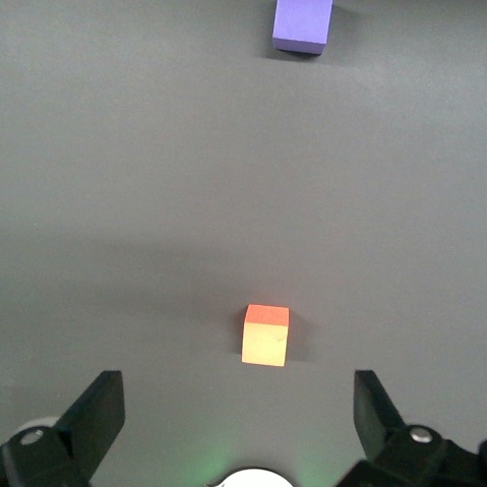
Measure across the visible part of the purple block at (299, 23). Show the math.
True span ≈ 6.0 cm
Edges: (274, 21), (328, 27)
Span in the image = √((328 − 274)² + (27 − 21)²) = 54 px
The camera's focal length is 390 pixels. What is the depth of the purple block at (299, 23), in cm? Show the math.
Depth = focal length × true span / span in the image = 390 × 6.0 / 54 = 43.3 cm
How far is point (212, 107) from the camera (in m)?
0.524
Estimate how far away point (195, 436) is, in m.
0.654
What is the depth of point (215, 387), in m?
0.628
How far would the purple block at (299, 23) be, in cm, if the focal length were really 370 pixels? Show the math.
Depth = focal length × true span / span in the image = 370 × 6.0 / 54 = 41.1 cm
